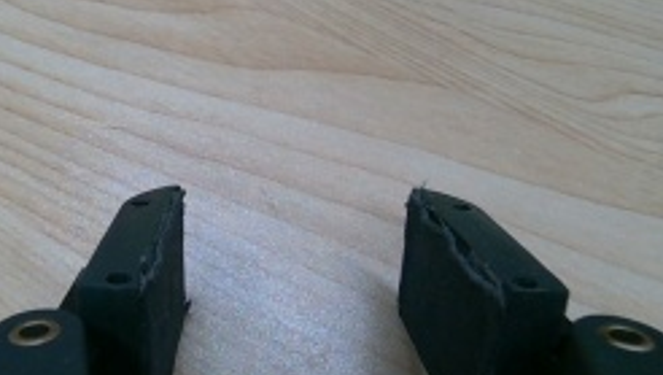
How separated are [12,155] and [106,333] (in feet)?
0.24

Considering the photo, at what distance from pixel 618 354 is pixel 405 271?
0.04m

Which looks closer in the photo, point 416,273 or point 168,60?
point 416,273

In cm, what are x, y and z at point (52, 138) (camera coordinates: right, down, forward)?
(-6.2, -1.1, 12.4)

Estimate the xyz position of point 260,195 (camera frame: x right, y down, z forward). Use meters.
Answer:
(-0.015, 0.002, 0.122)

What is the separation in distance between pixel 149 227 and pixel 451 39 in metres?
0.11

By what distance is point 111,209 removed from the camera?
11.6 centimetres

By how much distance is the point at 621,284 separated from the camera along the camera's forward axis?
0.12 metres

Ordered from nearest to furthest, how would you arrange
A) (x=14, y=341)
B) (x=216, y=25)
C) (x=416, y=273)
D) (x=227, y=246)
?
(x=14, y=341) → (x=416, y=273) → (x=227, y=246) → (x=216, y=25)

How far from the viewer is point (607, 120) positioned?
14.8 cm

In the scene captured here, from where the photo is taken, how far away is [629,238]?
0.13m

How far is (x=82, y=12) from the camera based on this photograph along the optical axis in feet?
0.50

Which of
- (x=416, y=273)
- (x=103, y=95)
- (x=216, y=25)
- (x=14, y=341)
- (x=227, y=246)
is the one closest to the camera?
(x=14, y=341)

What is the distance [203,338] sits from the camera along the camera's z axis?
10.1cm

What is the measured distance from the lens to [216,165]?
4.95 inches

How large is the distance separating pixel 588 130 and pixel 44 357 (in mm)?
129

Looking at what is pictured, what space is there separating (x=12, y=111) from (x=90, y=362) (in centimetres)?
8.7

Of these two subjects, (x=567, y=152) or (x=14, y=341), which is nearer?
(x=14, y=341)

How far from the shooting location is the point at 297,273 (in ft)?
0.37

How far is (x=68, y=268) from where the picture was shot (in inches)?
4.16

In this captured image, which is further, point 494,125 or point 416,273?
point 494,125

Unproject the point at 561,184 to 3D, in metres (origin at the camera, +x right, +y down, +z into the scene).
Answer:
(0.049, 0.000, 0.135)
